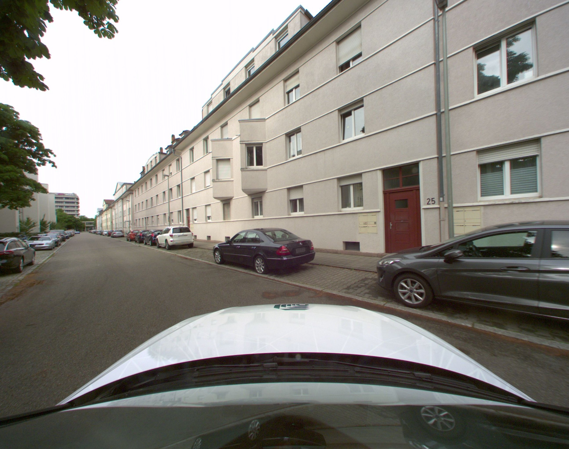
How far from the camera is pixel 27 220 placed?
48101 millimetres

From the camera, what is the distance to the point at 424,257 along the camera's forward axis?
3.76m

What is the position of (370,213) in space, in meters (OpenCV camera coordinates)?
(3.27, -0.38, 8.46)

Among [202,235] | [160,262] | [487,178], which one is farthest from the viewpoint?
[202,235]

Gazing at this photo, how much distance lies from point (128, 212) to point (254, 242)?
58.9 m

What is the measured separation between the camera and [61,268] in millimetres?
9707

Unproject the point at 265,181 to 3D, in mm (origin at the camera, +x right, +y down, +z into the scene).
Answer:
(-1396, -2496, 13009)

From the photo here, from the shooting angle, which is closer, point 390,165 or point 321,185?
point 390,165

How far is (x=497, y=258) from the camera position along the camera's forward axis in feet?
10.1

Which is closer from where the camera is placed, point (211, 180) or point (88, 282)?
point (88, 282)

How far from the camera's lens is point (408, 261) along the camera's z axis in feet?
12.9

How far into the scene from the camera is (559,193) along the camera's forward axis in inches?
204

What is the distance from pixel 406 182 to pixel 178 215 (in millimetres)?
24000

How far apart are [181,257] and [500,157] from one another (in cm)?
1352

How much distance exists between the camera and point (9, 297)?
5.48 metres

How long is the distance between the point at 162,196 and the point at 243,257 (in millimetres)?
27496

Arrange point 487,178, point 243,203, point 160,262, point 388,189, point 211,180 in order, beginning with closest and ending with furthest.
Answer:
point 487,178
point 388,189
point 160,262
point 243,203
point 211,180

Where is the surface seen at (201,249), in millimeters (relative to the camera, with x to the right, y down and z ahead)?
(-6189, 1822, 15114)

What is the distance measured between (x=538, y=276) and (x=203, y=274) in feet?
24.6

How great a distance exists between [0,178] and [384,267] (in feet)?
117

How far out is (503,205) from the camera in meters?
5.89

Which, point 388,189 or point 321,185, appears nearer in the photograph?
point 388,189

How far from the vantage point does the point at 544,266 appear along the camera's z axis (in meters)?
2.74
